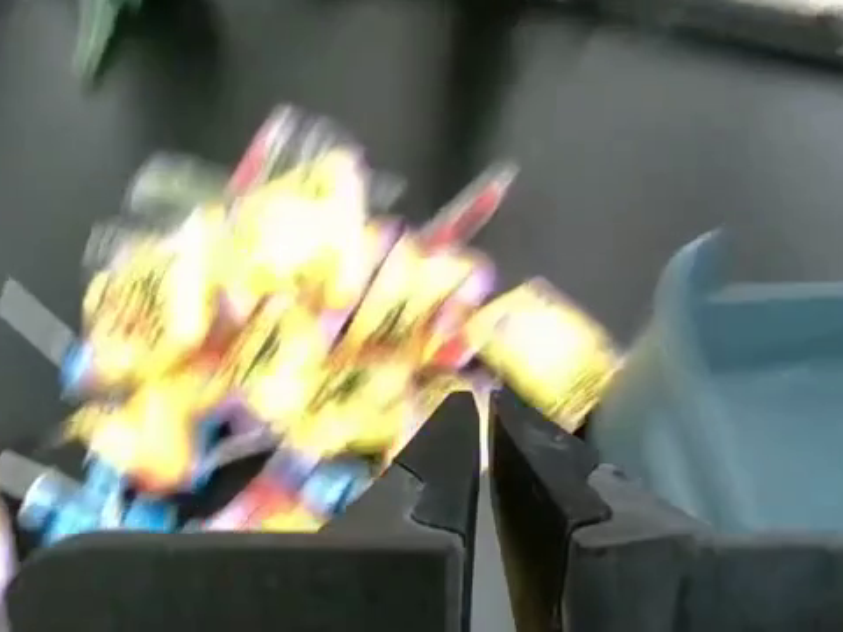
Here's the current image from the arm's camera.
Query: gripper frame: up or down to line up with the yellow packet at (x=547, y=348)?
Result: down
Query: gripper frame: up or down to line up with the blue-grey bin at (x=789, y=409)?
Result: down
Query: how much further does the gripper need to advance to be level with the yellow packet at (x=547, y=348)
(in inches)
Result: roughly 7.1 inches
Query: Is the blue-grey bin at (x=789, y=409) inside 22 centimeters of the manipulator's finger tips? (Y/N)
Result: N
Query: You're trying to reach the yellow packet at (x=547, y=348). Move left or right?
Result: right
